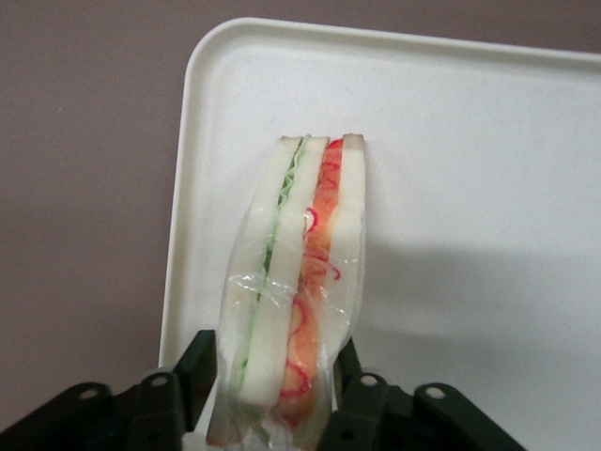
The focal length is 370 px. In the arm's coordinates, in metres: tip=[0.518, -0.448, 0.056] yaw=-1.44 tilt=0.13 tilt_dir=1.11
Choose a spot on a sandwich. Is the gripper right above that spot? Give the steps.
Sandwich: pixel (296, 283)
Where the gripper would land: (276, 347)
Gap right in the image ≈ 0.012 m
Gap up in the image ≈ 0.034 m
Image right, in the arm's axes = (cos(yaw), sin(yaw)) = (cos(-1.44), sin(-1.44)) = (0.130, -0.991)
Image up, in the arm's axes = (-sin(yaw), cos(yaw)) = (0.991, 0.130)
Move = gap right × image right + gap up × image up = 0.012 × (0.130, -0.991) + 0.034 × (0.991, 0.130) = (0.035, -0.007) m
Goal = tip + move = (0.518, -0.448) + (0.035, -0.007) = (0.553, -0.455) m
Length of the move = √(0.035² + (-0.007)²) = 0.036 m
Lined up (within 0.02 m)? 0.036 ≥ 0.02, so no
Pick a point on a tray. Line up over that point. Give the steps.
Tray: pixel (470, 141)
Where the gripper would land: (276, 347)
Gap right in the image ≈ 0.097 m
Gap up in the image ≈ 0.096 m
Image right, in the arm's axes = (cos(yaw), sin(yaw)) = (cos(-1.44), sin(-1.44)) = (0.130, -0.991)
Image up, in the arm's axes = (-sin(yaw), cos(yaw)) = (0.991, 0.130)
Move = gap right × image right + gap up × image up = 0.097 × (0.130, -0.991) + 0.096 × (0.991, 0.130) = (0.108, -0.084) m
Goal = tip + move = (0.518, -0.448) + (0.108, -0.084) = (0.626, -0.532) m
Length of the move = √(0.108² + (-0.084)²) = 0.137 m
Lined up before the move (within 0.02 m)? 0.137 ≥ 0.02, so no
